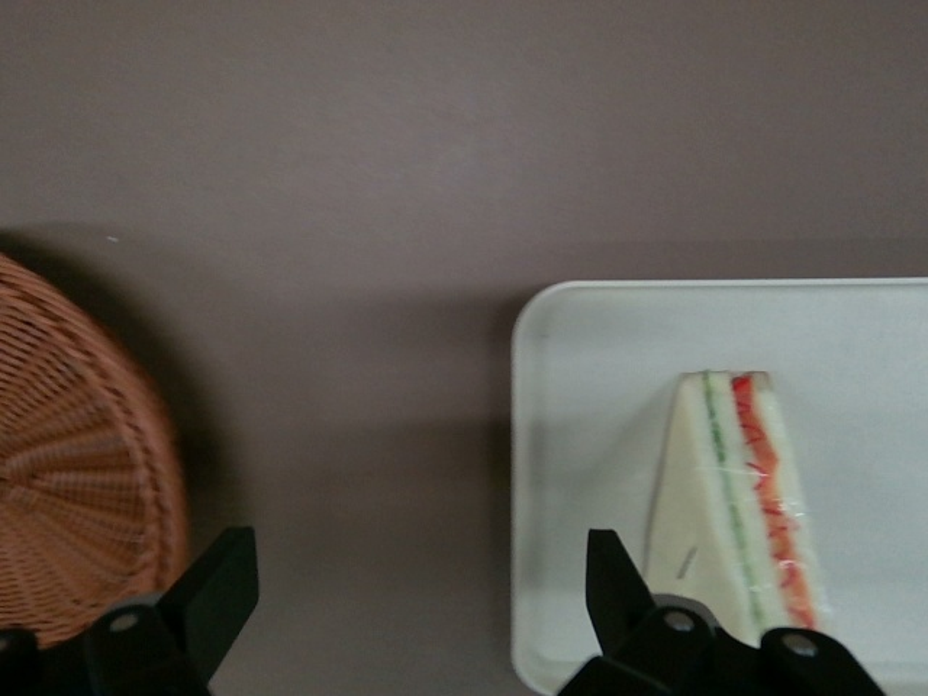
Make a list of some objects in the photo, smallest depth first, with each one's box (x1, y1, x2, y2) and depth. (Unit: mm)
- white tray: [512, 278, 928, 695]; 319 mm
- brown wicker basket: [0, 255, 187, 647]; 334 mm

